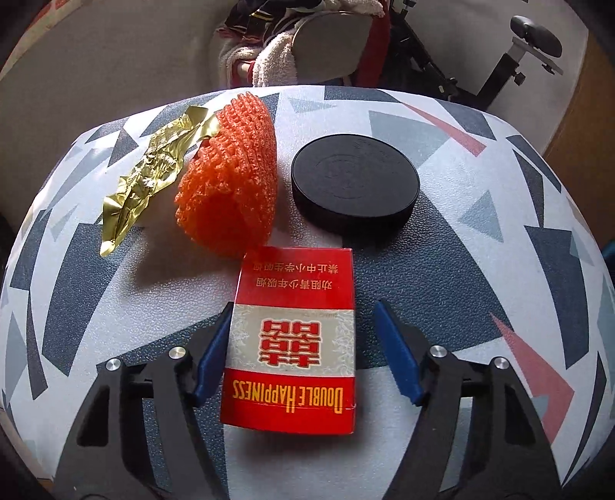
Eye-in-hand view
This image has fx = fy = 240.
[request] Which one is closer to the lens, the spot at pixel [409, 121] or the spot at pixel [295, 49], in this image?
[reply] The spot at pixel [409, 121].
[request] Work out how far the spot at pixel [226, 79] is from the spot at pixel [295, 49]. No need to be exact.
[reply] Around 35 cm.
[request] If I'm looking through this camera, how far away is the spot at pixel [329, 150]? No need to be exact.
[reply] Around 17 cm.
[request] What's the depth of the spot at pixel [358, 298] in this frame? No need to be exact.
[reply] Around 13 cm.
